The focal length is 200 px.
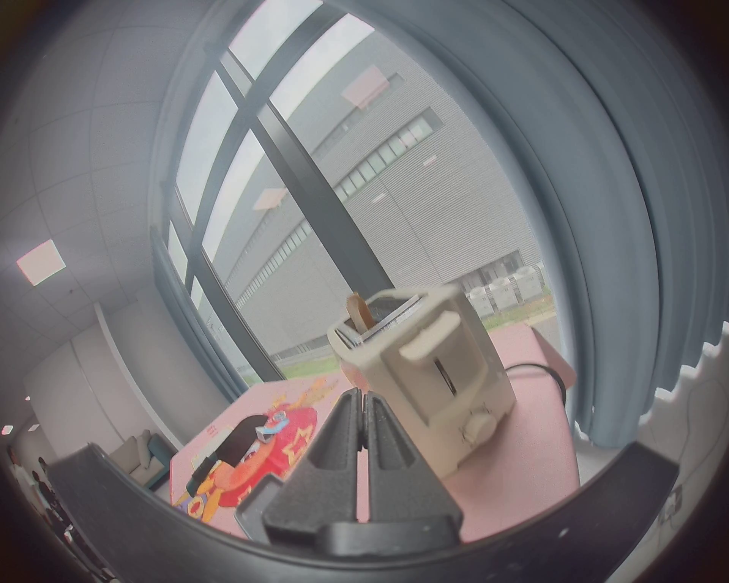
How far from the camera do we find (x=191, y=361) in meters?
2.532

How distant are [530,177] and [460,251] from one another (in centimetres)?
29.0

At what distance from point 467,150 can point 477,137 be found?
0.042 meters

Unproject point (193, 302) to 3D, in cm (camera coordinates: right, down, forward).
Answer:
(-195.7, 12.7, 184.3)

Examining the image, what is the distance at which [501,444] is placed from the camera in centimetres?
14.4

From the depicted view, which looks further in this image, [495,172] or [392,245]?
[392,245]

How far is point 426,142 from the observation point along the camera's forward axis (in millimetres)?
440

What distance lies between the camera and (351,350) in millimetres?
180

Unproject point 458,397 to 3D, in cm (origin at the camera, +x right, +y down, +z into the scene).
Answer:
(8.3, 9.4, 15.3)

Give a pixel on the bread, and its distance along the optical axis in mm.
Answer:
[357, 311], 225 mm

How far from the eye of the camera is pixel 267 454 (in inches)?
12.75

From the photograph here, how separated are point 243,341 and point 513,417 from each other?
1884mm

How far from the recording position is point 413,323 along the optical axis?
151 mm

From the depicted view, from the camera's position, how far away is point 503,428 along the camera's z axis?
0.158m

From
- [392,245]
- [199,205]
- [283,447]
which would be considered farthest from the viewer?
[199,205]

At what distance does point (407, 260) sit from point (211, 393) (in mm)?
3785

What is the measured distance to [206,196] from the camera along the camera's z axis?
106.9 cm

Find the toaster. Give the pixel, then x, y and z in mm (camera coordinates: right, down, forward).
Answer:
(426, 372), at (49, 65, 148)

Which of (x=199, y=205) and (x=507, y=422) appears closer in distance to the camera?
(x=507, y=422)
